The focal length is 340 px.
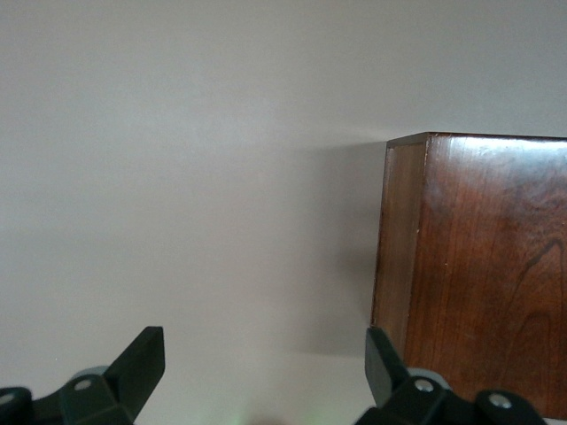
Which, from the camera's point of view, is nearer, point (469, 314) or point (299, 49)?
point (469, 314)

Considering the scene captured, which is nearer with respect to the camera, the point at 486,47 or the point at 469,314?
the point at 469,314

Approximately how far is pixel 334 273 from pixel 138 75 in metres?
0.495

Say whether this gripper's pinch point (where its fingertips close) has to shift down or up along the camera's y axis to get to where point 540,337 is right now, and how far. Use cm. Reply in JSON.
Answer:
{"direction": "down", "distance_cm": 8.3}

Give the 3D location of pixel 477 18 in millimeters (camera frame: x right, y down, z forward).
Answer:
(307, -319, 547)

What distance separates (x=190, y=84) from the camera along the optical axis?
594 mm

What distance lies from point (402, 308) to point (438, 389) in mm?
358

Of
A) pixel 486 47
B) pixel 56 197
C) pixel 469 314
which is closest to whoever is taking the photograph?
pixel 469 314

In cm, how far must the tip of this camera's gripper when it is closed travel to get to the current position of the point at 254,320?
51.3

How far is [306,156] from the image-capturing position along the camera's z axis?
1.970ft

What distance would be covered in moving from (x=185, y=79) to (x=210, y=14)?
11.4cm

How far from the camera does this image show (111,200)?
0.638 m

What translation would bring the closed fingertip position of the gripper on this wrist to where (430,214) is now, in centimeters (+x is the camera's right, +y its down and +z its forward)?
(17.6, -6.4, 22.9)

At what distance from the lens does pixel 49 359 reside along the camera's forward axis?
699 mm

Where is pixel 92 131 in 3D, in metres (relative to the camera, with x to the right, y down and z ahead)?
(-0.352, -0.154, 0.619)

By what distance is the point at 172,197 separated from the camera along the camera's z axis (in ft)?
2.063

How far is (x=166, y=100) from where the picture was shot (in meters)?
0.601

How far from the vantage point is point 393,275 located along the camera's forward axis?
1.619 ft

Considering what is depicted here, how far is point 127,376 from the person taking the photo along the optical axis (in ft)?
0.392

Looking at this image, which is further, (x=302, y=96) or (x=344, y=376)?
(x=344, y=376)

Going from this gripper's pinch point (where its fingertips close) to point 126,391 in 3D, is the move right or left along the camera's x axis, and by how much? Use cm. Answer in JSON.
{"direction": "left", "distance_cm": 4.6}

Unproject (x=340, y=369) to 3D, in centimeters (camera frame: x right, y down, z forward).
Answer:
(10.5, 29.6, 66.1)

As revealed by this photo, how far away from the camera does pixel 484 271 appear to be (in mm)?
400

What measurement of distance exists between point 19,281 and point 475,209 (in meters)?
0.812

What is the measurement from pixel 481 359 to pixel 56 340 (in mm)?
763

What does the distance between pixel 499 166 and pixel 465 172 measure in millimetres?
37

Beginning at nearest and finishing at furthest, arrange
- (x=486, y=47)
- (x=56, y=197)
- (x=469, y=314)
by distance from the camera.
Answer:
(x=469, y=314), (x=486, y=47), (x=56, y=197)
